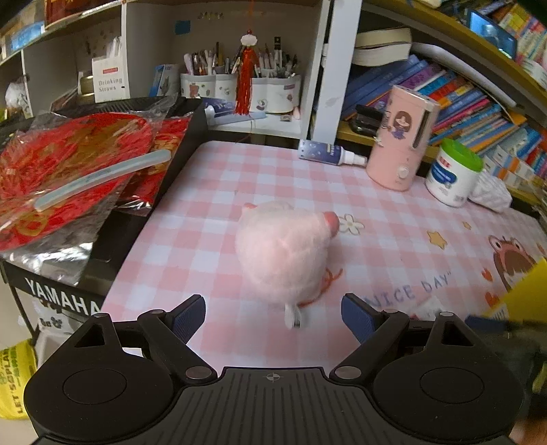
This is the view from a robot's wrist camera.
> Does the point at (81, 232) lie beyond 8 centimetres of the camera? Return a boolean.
true
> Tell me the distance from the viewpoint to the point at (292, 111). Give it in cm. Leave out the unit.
58.5
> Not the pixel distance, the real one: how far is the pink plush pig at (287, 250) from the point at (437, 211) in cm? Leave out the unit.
33.9
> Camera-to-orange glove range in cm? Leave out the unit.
no orange glove visible
